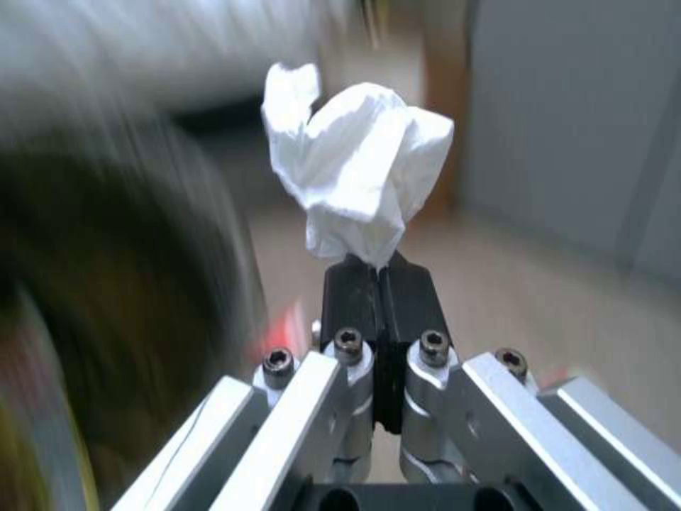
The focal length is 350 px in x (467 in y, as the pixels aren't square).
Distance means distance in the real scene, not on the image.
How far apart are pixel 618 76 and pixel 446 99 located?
17.64 inches

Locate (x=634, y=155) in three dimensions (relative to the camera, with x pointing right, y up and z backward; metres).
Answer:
(0.806, 0.212, -0.927)

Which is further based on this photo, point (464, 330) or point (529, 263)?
point (529, 263)

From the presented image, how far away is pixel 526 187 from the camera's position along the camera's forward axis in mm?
1125

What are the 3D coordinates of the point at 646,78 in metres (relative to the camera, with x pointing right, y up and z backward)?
(0.790, 0.348, -0.874)

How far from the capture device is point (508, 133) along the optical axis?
3.670 ft

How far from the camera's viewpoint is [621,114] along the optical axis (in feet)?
3.03

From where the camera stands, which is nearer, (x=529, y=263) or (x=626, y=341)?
(x=626, y=341)

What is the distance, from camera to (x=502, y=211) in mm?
1194

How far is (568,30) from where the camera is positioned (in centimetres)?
95.2

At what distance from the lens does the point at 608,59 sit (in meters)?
0.91

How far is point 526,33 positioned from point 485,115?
0.21 meters

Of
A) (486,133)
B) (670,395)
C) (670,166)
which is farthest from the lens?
(486,133)

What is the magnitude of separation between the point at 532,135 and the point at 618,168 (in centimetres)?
23.7

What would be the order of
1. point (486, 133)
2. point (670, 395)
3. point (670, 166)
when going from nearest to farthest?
point (670, 395) → point (670, 166) → point (486, 133)

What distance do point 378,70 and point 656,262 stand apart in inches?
34.92

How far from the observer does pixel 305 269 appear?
3.200 feet

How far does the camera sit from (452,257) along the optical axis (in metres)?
1.14

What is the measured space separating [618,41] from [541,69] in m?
0.18

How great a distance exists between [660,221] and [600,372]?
1.490 ft

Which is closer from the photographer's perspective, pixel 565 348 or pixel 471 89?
pixel 565 348

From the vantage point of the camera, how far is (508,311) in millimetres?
905

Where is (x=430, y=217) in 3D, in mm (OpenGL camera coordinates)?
(294, 99, -1111)
